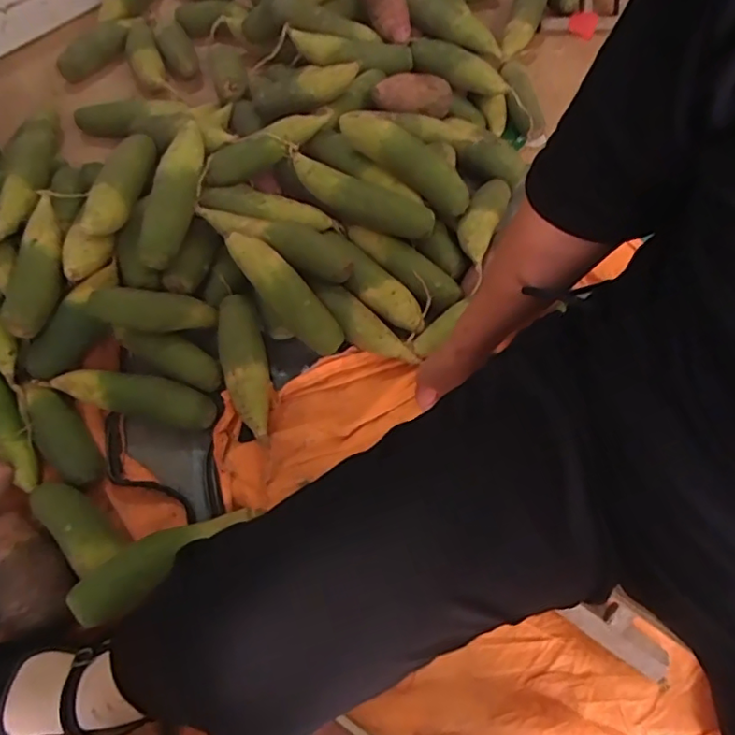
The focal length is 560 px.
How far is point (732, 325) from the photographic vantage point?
0.256 meters

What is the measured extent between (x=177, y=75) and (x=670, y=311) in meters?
1.080

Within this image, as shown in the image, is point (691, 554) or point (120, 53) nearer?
point (691, 554)

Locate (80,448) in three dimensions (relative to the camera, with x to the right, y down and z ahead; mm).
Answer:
(-357, 101, 701)

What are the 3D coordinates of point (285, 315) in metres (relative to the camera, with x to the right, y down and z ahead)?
(-0.108, -0.068, 0.741)

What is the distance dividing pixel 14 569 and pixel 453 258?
0.680m

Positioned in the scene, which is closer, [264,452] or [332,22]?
[264,452]

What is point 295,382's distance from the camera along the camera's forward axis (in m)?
0.781

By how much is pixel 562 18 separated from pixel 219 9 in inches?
27.66

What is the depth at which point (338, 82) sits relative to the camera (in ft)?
2.981

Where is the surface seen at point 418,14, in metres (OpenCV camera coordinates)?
(0.093, -0.646, 1.029)

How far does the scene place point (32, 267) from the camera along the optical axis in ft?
2.408

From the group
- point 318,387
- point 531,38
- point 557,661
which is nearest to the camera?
point 557,661

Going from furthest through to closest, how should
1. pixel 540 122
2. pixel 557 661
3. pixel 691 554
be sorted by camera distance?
pixel 540 122, pixel 557 661, pixel 691 554

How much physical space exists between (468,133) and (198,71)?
0.567 metres

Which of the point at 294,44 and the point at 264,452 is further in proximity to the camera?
the point at 294,44

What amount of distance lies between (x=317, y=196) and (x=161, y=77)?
18.33 inches

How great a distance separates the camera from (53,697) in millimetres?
534

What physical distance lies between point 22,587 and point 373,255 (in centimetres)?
60.4

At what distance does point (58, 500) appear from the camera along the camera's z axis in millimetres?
657

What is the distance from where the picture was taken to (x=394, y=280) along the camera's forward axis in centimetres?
79.4

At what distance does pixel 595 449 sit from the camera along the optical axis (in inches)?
14.04

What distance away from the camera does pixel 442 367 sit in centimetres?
56.0
